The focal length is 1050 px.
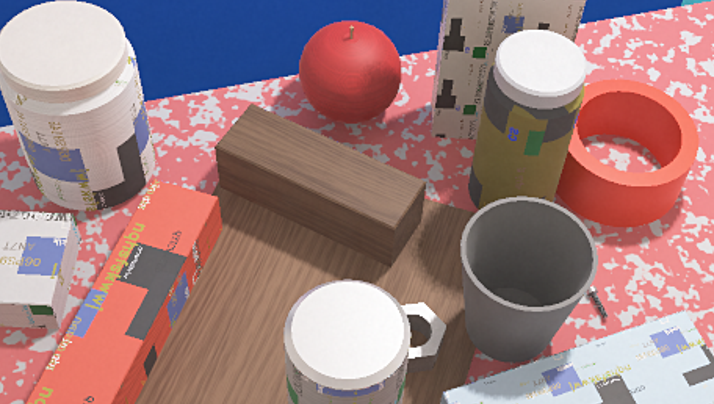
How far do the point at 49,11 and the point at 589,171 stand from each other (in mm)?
365

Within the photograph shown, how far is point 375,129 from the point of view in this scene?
793 millimetres

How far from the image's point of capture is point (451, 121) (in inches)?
30.48

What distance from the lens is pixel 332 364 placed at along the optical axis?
53.3 cm

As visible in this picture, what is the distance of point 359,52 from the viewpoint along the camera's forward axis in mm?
746

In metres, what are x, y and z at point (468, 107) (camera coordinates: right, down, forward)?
(0.081, -0.069, 0.761)

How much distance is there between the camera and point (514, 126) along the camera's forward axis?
2.149ft

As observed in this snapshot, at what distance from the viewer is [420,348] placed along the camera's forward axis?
0.655 meters

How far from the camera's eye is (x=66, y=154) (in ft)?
2.249

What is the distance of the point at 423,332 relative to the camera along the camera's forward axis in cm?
68.3

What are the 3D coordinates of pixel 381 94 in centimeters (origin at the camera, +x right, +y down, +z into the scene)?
(1.8, -7.6, 75.6)

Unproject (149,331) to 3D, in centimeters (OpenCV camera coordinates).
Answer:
(-12.4, 7.8, 64.1)

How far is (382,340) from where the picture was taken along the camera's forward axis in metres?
0.542
